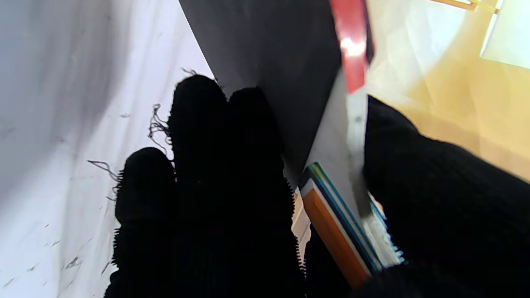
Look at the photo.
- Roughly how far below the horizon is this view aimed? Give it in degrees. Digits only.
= 7
